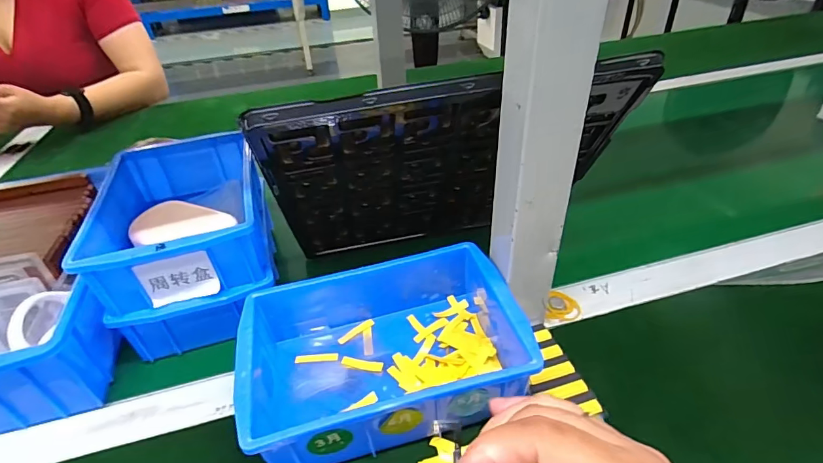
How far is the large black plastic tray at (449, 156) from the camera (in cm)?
39.5
